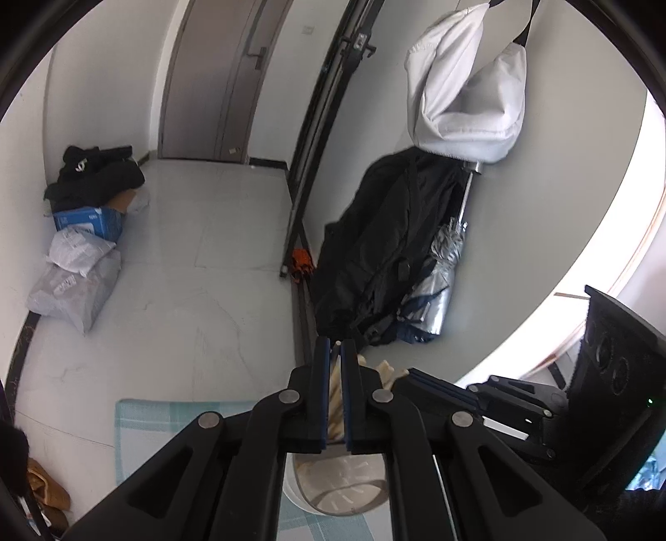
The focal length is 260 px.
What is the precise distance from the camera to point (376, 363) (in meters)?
0.641

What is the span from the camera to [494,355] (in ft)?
1.135

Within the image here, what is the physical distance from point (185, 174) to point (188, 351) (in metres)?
1.502

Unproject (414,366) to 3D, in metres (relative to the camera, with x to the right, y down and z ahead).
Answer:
(0.173, 0.171, 0.506)

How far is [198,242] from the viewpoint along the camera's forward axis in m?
1.111

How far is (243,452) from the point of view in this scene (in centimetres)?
5.1

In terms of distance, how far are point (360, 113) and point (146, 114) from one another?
1.799m

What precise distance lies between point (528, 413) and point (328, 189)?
3.444 ft

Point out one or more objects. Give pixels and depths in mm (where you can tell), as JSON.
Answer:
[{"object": "grey tiled floor", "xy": [187, 300], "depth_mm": 869}, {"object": "blue box", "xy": [88, 223]}, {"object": "light blue checked mat", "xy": [167, 420], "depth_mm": 245}, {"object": "white utensil holder", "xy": [333, 495]}, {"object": "pale wooden utensil handle", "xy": [335, 402]}]

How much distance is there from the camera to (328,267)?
1.964ft

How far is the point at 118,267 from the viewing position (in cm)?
78.8

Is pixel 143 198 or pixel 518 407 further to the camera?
pixel 143 198

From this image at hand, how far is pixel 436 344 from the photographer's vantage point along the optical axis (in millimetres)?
456

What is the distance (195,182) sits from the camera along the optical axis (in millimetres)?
1537

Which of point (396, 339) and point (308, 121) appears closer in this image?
point (396, 339)

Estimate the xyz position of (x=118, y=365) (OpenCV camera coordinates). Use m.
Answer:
(-0.685, 0.256, 0.579)

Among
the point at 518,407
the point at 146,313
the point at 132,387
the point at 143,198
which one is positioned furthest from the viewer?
the point at 143,198

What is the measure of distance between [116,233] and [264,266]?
0.773m
